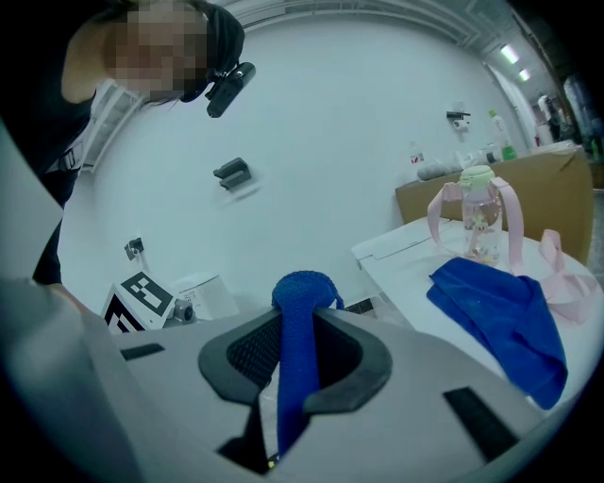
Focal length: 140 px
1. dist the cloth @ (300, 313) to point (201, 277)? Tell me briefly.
The vector from the cloth @ (300, 313) to point (201, 277) has a length of 72 cm.
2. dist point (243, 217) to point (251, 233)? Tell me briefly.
Between point (243, 217) and point (251, 233), the distance is 10 cm.
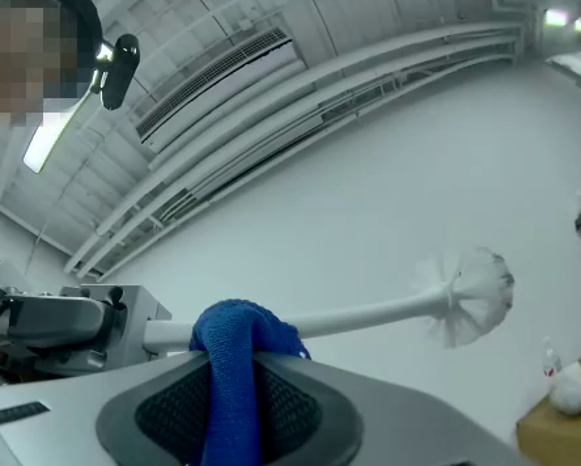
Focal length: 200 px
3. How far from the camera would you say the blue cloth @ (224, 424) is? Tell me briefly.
Measured from the camera, the blue cloth @ (224, 424) is 6 cm away.
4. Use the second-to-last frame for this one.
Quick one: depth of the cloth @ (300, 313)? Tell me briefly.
The cloth @ (300, 313) lies at roughly 10 cm from the camera.
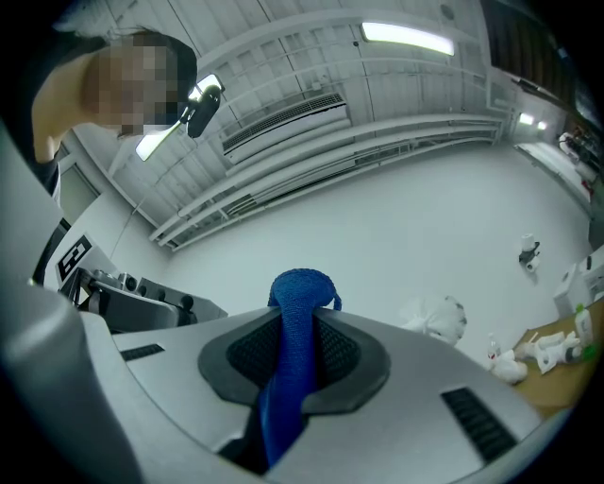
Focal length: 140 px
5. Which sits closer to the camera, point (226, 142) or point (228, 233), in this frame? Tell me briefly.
Point (226, 142) and point (228, 233) differ in depth, and the closer of them is point (226, 142).
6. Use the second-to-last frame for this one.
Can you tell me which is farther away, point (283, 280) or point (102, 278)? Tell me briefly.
Depth comparison of point (283, 280) and point (102, 278): the farther is point (102, 278).
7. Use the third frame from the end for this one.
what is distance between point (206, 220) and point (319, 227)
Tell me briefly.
A string stretched from point (206, 220) to point (319, 227) would measure 69 cm.
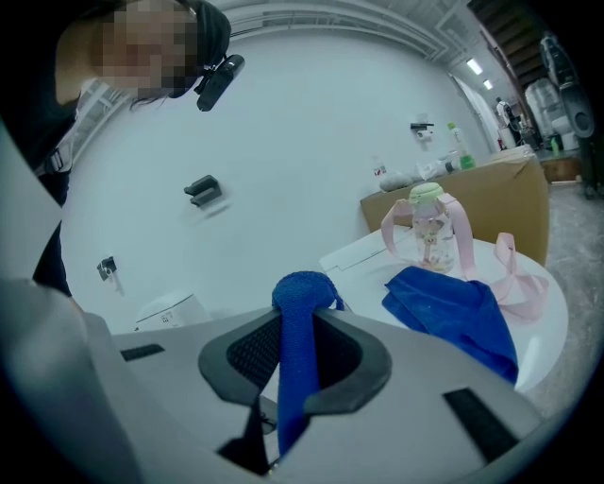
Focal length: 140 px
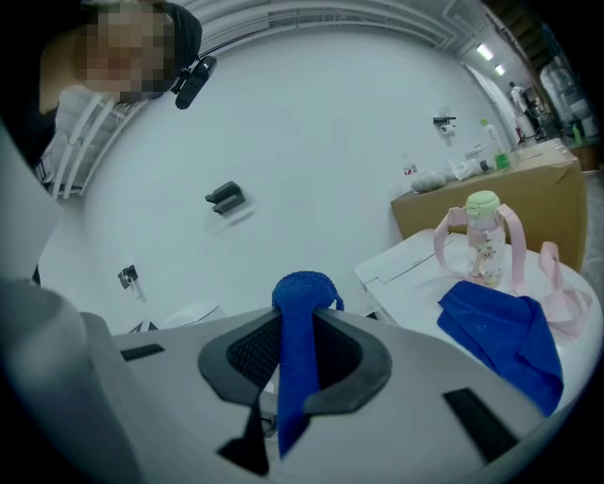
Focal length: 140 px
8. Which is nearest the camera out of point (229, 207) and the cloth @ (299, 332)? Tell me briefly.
Checking point (229, 207) against the cloth @ (299, 332), the one with less depth is the cloth @ (299, 332).
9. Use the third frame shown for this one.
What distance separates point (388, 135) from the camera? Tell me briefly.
The z-distance from the camera to point (388, 135) is 114 cm.
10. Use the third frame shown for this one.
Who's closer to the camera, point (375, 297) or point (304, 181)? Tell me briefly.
From the camera's viewpoint, the closer of point (375, 297) and point (304, 181) is point (375, 297).
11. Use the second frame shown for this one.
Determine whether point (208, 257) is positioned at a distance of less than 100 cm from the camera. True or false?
false
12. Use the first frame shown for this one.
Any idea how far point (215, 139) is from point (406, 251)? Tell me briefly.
Point (215, 139) and point (406, 251) are 113 cm apart.
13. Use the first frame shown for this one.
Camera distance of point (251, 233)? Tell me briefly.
Point (251, 233) appears at a camera distance of 79 cm.
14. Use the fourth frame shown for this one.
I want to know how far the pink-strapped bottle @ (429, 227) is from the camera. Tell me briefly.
Seen from the camera, the pink-strapped bottle @ (429, 227) lies at a depth of 21 cm.
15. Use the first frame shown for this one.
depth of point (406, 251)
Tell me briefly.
From the lens, point (406, 251) is about 36 cm away.
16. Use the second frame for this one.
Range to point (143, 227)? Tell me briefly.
The distance between the lens and point (143, 227) is 185 cm.
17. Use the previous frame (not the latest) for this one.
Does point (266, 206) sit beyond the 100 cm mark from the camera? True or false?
false
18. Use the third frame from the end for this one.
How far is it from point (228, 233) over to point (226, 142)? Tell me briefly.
The real-world distance between point (228, 233) and point (226, 142) is approximately 107 cm.
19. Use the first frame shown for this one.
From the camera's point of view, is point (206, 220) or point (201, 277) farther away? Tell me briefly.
When point (201, 277) and point (206, 220) are compared by camera distance, the farther is point (206, 220).
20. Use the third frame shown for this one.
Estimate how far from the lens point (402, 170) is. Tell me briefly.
From where the picture was taken, point (402, 170) is about 130 cm away.
